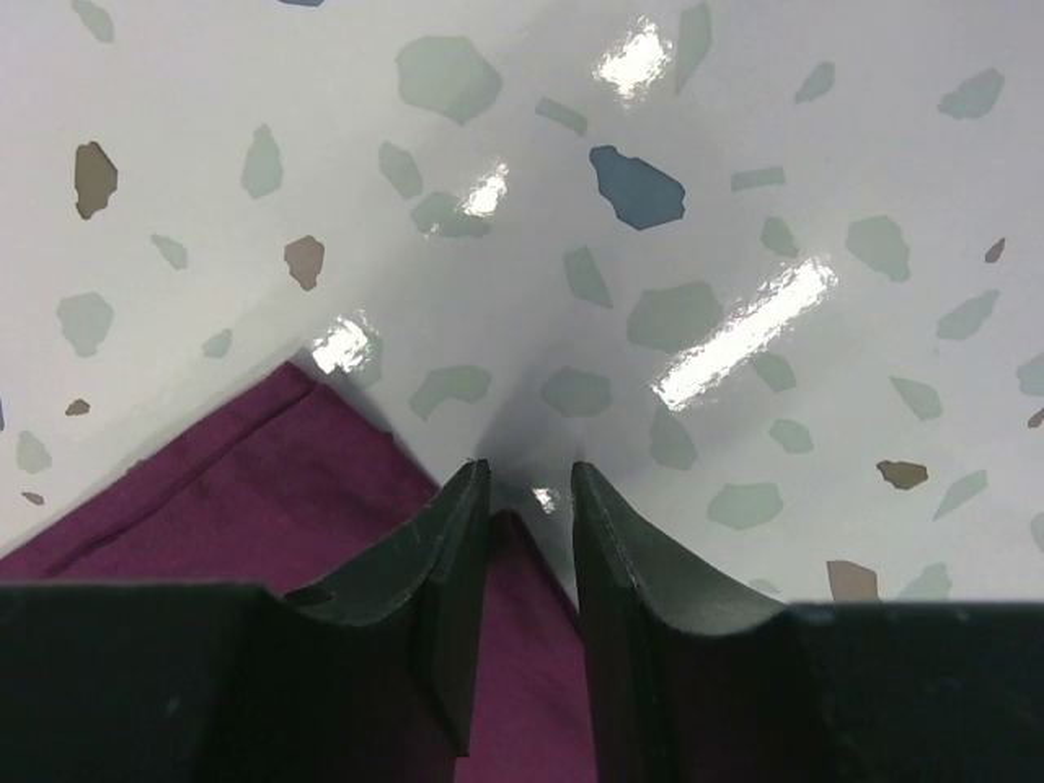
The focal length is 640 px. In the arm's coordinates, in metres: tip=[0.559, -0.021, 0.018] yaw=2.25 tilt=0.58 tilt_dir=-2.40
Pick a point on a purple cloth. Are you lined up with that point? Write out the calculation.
Purple cloth: at (284, 482)
Spot straight below the gripper: (529, 474)
Error right in the picture ≈ -0.058 m
Error up in the picture ≈ -0.002 m
Picture right, in the arm's axes = (cos(yaw), sin(yaw)) = (cos(2.25), sin(2.25)) = (-0.628, 0.778)
Picture up, in the arm's axes = (-sin(yaw), cos(yaw)) = (-0.778, -0.628)
Move = error right * picture right + error up * picture up = -0.058 * (-0.628, 0.778) + (-0.002) * (-0.778, -0.628) = (0.038, -0.044) m
Target = tip + move = (0.559, -0.021) + (0.038, -0.044) = (0.597, -0.065) m
Distance to move = sqrt(0.038^2 + (-0.044)^2) = 0.058 m
Lined up (within 0.02 m)? 0.058 >= 0.02, so no
